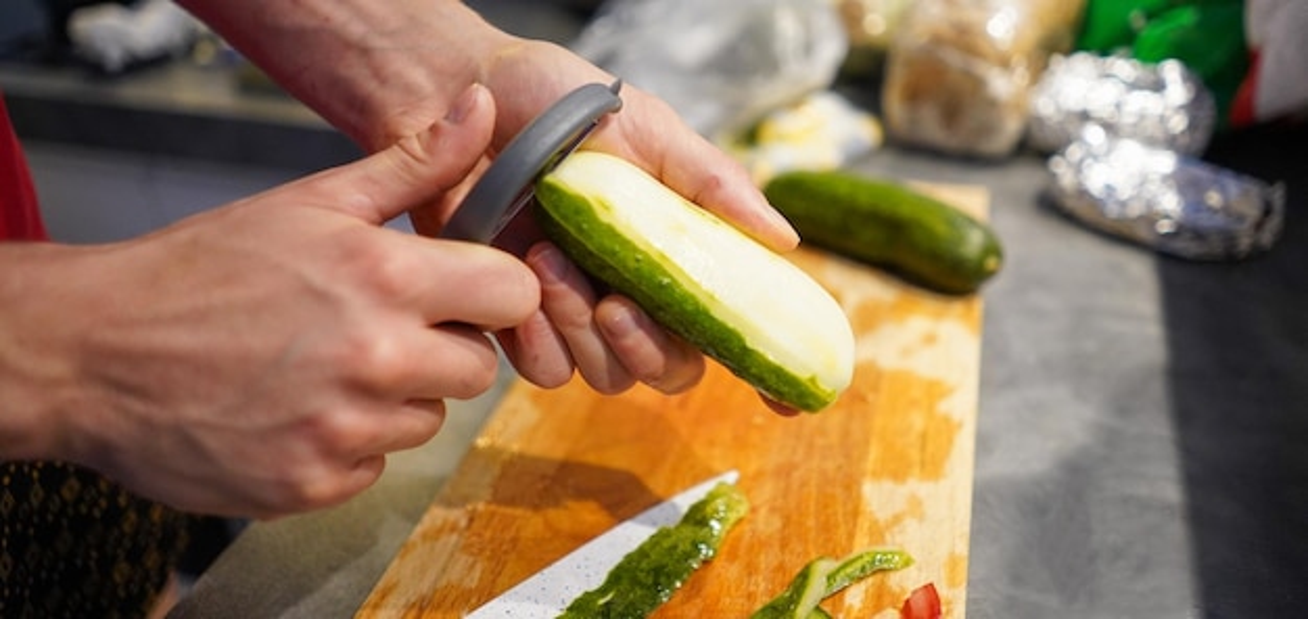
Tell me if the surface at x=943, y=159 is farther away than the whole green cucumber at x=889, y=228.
yes

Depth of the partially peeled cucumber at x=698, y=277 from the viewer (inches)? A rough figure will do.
22 in

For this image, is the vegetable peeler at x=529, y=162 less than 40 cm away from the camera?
no

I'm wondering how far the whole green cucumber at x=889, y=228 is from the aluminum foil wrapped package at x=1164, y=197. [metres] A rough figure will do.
0.15 m

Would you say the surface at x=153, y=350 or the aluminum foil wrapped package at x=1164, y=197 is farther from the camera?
the aluminum foil wrapped package at x=1164, y=197

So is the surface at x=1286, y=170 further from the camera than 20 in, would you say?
yes

